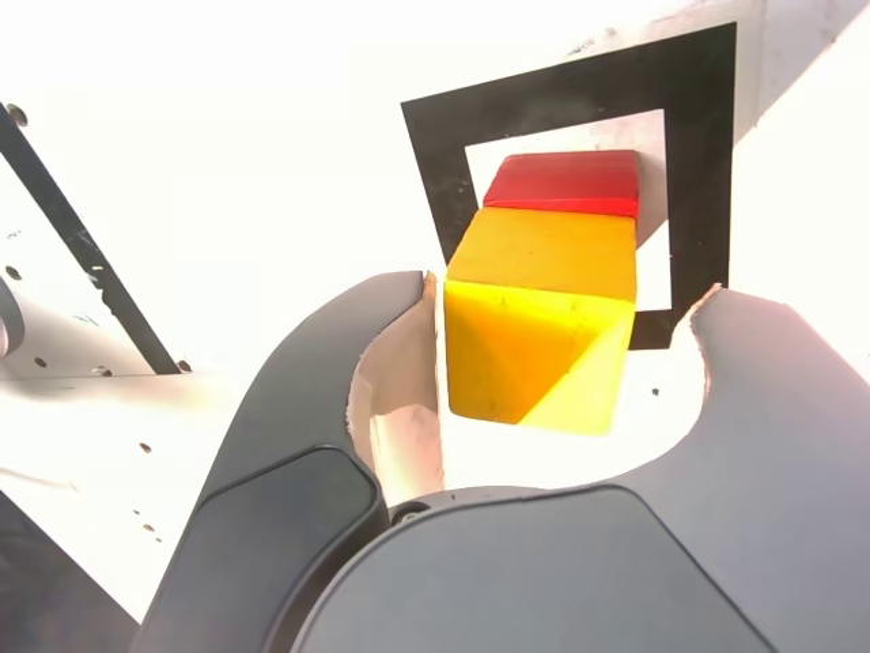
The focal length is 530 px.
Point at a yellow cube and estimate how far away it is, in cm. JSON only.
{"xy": [538, 286], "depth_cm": 10.6}
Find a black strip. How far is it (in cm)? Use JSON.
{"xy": [22, 159], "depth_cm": 23.6}
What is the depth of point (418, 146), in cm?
18.2
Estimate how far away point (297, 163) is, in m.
0.199
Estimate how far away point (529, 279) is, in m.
0.109
